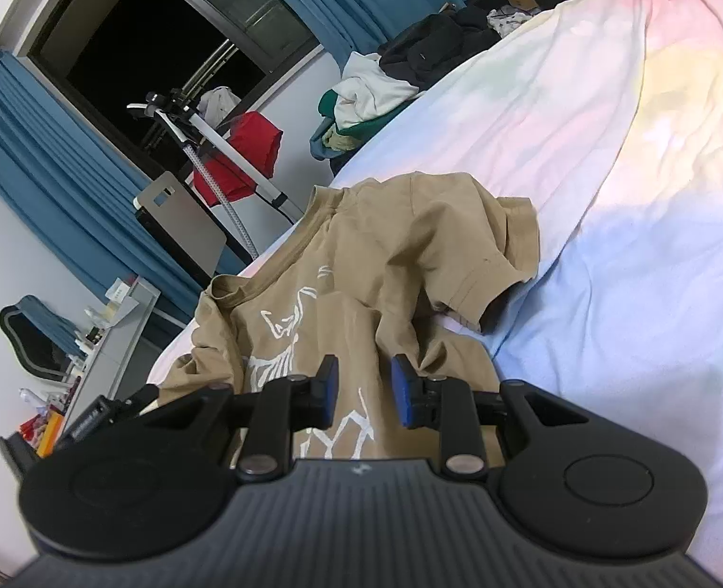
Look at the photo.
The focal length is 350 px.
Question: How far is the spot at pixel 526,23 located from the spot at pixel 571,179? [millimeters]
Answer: About 423 mm, straight-line.

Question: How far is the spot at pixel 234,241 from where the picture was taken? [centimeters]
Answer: 127.5 cm or so.

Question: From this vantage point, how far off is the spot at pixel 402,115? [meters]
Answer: Roughly 0.482 m.

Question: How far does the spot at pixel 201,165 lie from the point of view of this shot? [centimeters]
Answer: I'd estimate 99.6 cm.

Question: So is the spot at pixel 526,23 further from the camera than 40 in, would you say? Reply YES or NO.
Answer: NO

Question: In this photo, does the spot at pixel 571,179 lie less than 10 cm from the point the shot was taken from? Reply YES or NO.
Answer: NO

